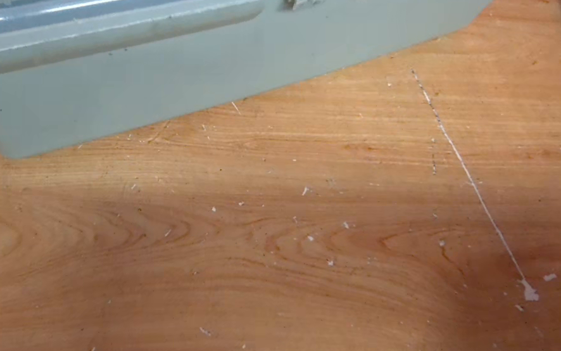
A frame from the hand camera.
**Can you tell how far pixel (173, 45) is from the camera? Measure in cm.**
21.4 cm.

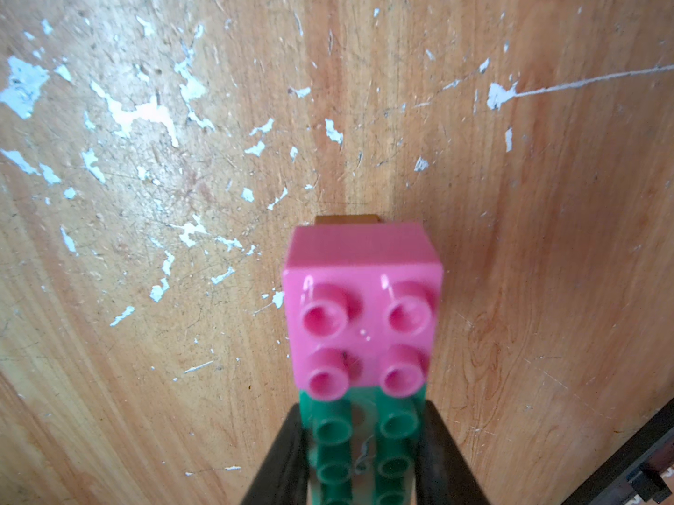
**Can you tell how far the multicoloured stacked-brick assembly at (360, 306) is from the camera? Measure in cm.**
6.4 cm.

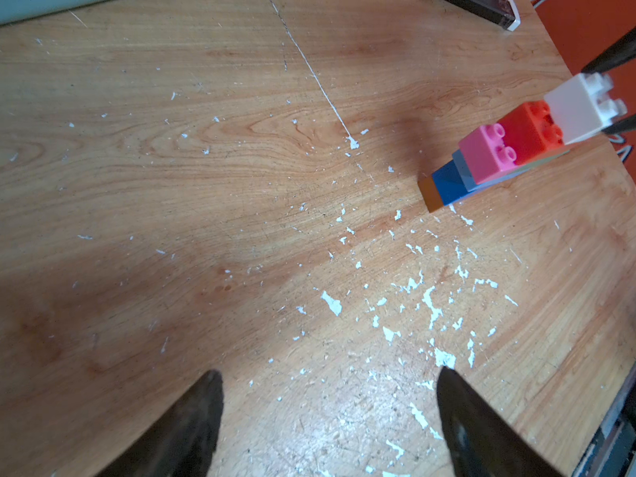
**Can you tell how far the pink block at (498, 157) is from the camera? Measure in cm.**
17.2 cm.

